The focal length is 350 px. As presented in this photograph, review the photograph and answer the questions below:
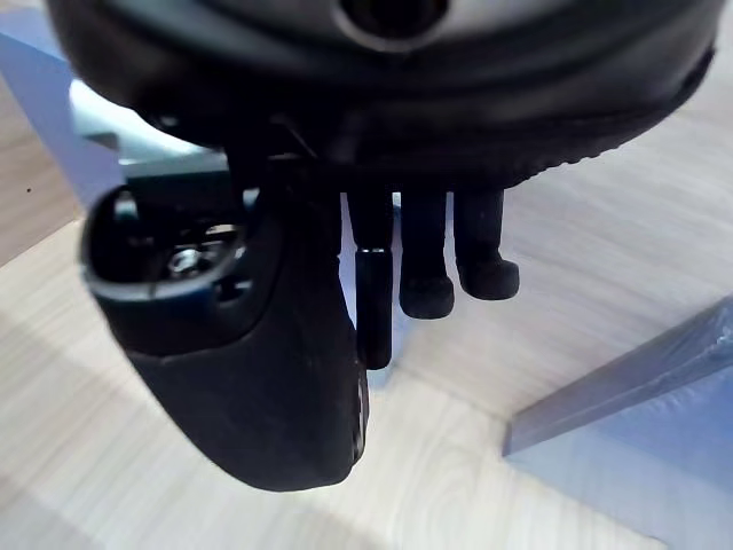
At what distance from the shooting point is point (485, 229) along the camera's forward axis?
0.385 feet

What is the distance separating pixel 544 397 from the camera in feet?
0.940

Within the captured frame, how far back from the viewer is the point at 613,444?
235mm

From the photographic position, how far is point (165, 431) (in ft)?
0.969

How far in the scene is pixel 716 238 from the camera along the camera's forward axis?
0.468ft

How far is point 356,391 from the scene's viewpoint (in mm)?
80

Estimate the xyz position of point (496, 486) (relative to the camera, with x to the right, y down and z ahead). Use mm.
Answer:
(112, 188, 317)

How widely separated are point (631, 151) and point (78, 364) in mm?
430

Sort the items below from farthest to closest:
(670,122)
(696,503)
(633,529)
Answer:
(633,529) → (696,503) → (670,122)

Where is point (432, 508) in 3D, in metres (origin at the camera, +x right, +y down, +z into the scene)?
(0.050, 0.194, 0.297)

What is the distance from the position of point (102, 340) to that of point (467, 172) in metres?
0.390

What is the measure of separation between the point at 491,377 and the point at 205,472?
250 mm

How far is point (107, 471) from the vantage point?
0.884ft

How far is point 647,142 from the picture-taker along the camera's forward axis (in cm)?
12.8

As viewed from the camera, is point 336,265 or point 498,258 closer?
point 336,265

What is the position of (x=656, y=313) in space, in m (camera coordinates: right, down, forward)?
(0.147, 0.017, 0.180)

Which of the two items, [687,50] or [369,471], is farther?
[369,471]

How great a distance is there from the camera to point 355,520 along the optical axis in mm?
281

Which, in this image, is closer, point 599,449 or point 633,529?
point 599,449

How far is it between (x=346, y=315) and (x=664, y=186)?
0.143 m

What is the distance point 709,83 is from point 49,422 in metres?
0.451

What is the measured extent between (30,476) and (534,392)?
1.310 feet

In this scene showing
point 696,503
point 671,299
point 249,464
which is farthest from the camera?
point 696,503
